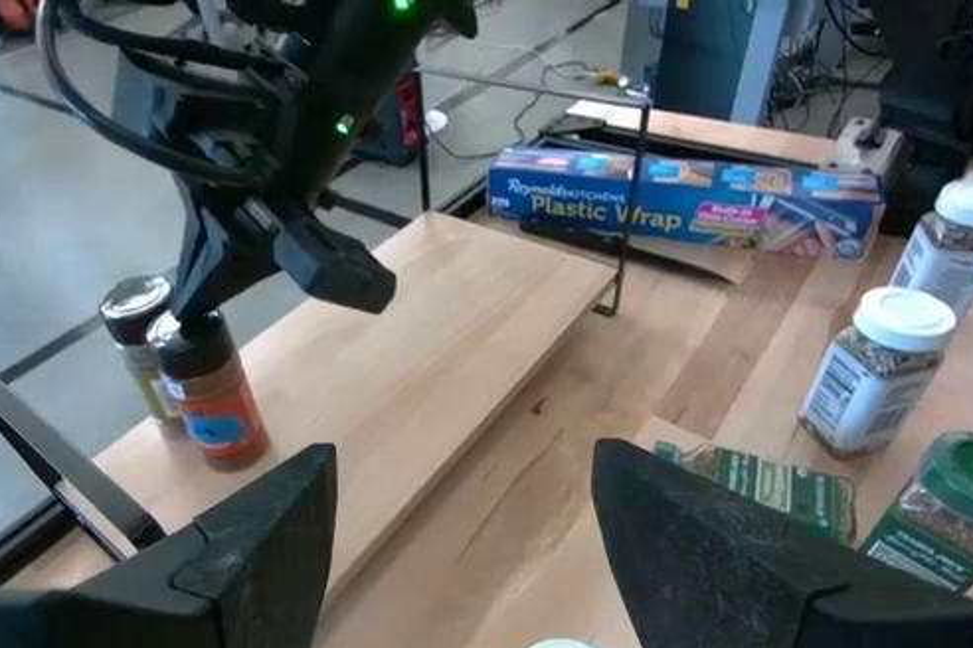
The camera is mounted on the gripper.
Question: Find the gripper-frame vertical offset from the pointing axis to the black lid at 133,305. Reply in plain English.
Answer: The up/down offset of the black lid at 133,305 from the tool axis, in the end effector's frame, is 41 millimetres down.

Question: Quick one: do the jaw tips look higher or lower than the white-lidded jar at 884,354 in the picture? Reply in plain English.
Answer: In the picture, the jaw tips appear lower than the white-lidded jar at 884,354.

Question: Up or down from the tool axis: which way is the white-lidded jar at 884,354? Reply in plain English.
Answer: In the tool frame, the vertical direction toward the white-lidded jar at 884,354 is down.

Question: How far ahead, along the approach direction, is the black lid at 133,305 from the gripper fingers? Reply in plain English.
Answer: The remaining forward travel before the fingers are even with the black lid at 133,305 is 263 millimetres.

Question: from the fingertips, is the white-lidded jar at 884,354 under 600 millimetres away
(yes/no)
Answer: Yes.

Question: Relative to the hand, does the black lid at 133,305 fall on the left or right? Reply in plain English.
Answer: To line up with the black lid at 133,305, the gripper must shift left.

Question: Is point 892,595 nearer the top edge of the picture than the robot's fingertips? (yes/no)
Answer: No.

